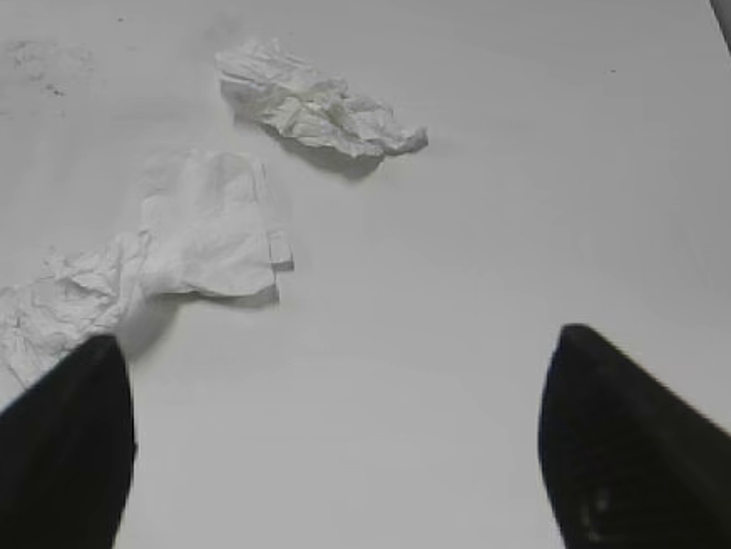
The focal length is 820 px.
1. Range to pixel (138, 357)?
346 mm
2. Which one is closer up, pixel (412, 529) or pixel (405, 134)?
Pixel (412, 529)
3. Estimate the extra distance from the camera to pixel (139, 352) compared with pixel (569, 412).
237 mm
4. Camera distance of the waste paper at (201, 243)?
377 mm
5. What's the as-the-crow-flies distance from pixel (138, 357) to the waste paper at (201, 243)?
61 mm
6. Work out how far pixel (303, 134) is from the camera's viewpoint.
424 mm
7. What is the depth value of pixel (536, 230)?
415 mm
